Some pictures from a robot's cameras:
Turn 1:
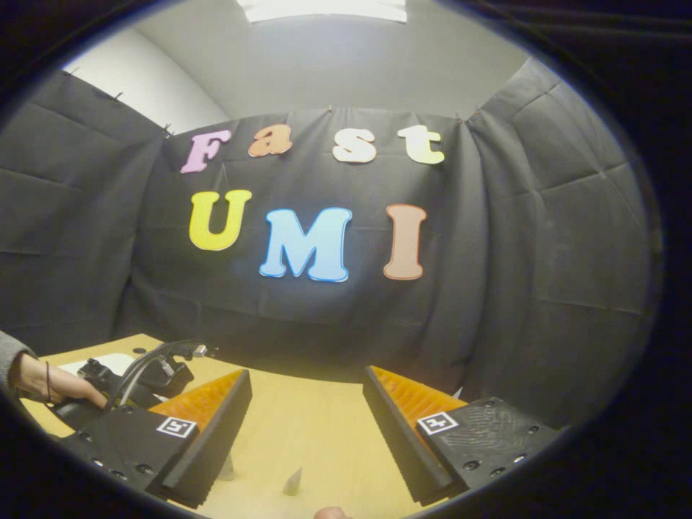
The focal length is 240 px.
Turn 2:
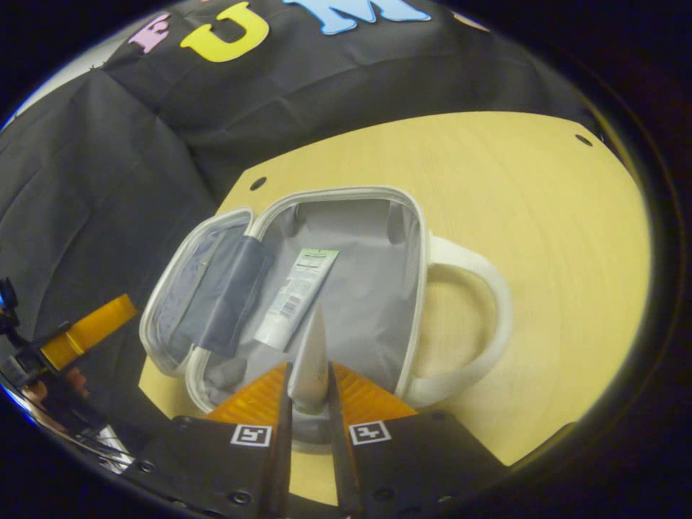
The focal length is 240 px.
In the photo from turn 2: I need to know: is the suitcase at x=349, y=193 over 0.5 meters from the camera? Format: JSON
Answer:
{"value": false}
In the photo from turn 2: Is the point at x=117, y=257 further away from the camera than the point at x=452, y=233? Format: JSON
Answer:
{"value": true}
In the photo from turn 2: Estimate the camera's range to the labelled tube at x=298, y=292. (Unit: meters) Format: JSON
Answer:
{"value_m": 0.291}
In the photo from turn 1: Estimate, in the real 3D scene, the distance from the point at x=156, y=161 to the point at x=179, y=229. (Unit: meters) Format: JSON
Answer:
{"value_m": 0.716}
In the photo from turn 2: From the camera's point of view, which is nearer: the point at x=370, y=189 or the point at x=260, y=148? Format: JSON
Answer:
{"value": "point at x=370, y=189"}
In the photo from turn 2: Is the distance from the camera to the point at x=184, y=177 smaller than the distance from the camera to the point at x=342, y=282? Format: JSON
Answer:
{"value": false}
